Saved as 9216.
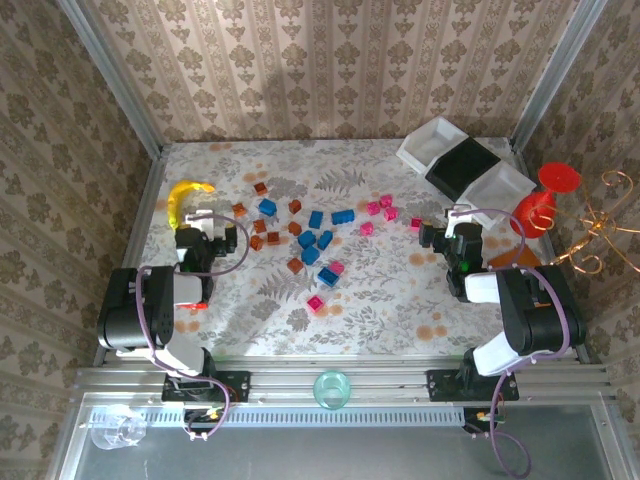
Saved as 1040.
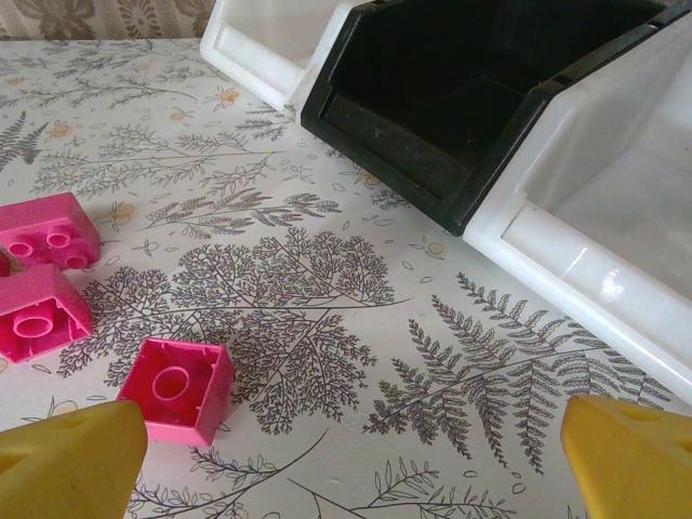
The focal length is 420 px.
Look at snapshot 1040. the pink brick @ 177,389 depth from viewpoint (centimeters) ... 15.4
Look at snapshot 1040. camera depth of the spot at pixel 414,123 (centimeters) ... 28.6
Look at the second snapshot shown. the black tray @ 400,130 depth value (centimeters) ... 20.7
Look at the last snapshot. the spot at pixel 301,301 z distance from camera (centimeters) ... 20.0
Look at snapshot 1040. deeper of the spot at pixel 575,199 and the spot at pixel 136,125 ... spot at pixel 136,125
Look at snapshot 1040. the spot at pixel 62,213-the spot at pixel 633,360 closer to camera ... spot at pixel 633,360
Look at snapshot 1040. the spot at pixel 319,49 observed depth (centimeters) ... 23.7
